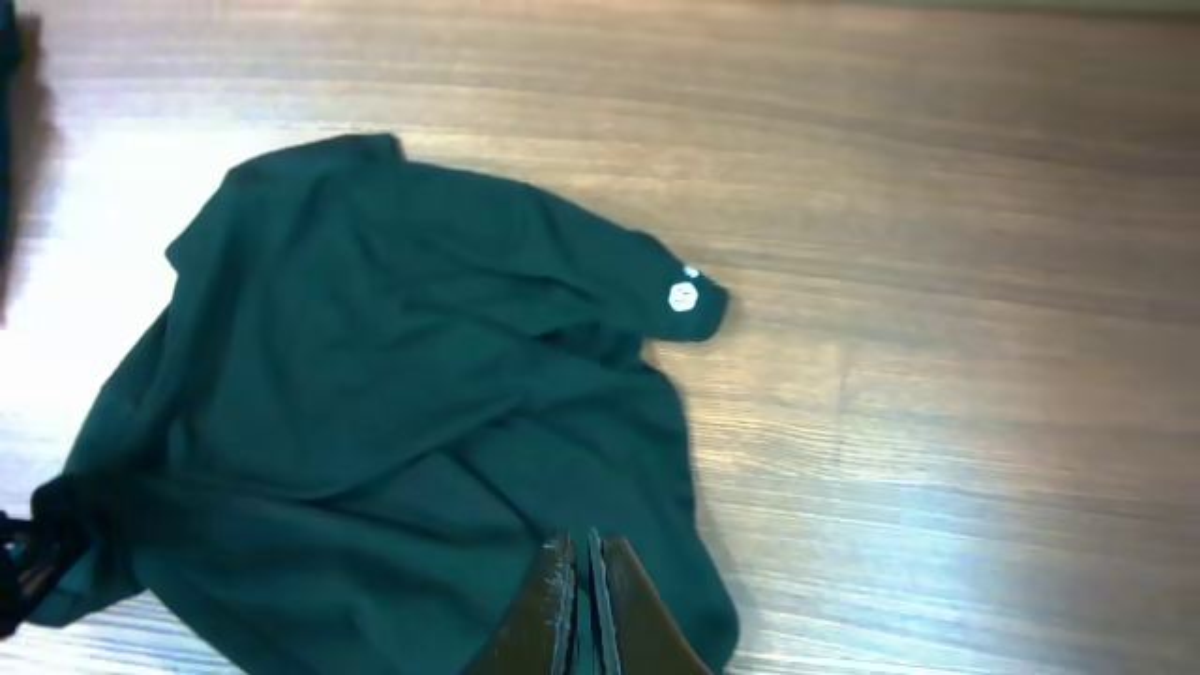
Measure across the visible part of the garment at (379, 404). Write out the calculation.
Physical size ≈ 42.6 cm
Opposite edges: (94, 404), (679, 404)
Size in pixels = 679 - 94 = 585 px
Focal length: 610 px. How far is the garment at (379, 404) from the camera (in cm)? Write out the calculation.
Depth = focal length · physical size / size in pixels = 610 · 42.6 / 585 = 44.4 cm
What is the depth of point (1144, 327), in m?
0.446
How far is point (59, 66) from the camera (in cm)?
50.1
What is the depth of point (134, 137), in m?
0.488
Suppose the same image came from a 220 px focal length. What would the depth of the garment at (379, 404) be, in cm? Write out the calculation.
Depth = focal length · physical size / size in pixels = 220 · 42.6 / 585 = 16.0 cm
